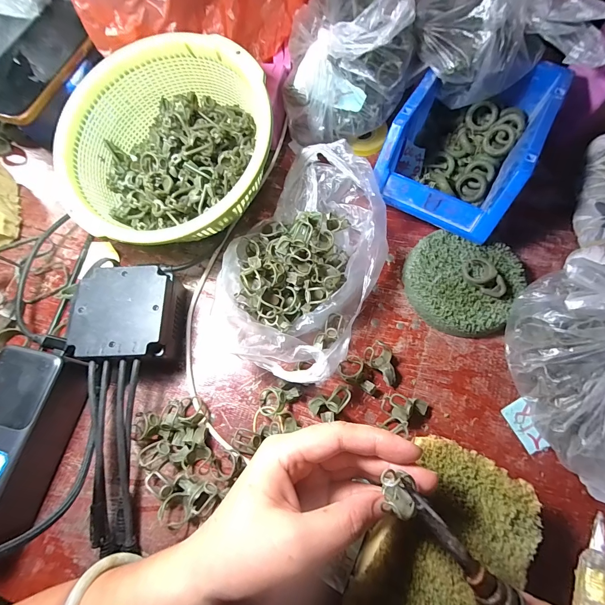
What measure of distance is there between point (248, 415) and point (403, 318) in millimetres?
167

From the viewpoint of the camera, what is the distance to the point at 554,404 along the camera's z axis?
245 mm

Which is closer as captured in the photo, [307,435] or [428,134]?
[307,435]

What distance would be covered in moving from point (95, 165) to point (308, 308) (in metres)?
0.263

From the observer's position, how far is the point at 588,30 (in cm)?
26.4

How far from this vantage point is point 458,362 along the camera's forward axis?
0.290 metres

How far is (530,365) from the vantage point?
25.2 centimetres

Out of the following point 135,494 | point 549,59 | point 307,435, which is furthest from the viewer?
point 549,59

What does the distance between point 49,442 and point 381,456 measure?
0.255m

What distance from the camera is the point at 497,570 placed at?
0.667ft

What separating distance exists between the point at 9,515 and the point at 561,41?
22.56 inches

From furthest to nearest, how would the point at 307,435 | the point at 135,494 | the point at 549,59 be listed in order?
the point at 549,59, the point at 135,494, the point at 307,435

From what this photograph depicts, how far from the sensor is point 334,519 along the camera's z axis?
17.1 centimetres

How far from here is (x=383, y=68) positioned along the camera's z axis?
1.014 feet

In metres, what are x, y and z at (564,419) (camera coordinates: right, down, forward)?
(0.194, 0.086, 0.239)

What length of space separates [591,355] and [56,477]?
42.7cm

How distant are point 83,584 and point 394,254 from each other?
34.3cm

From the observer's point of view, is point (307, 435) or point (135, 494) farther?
point (135, 494)

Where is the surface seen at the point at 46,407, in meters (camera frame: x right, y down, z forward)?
(-0.194, 0.080, 0.246)

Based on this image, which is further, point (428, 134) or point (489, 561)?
point (428, 134)

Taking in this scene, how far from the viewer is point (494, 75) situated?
0.966ft

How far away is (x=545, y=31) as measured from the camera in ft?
0.893

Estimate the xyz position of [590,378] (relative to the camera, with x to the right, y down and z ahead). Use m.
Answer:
(0.208, 0.055, 0.235)
